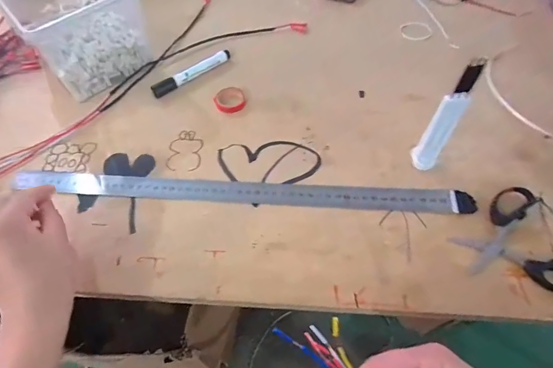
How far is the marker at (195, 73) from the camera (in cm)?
51.9
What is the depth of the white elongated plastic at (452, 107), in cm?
35.5
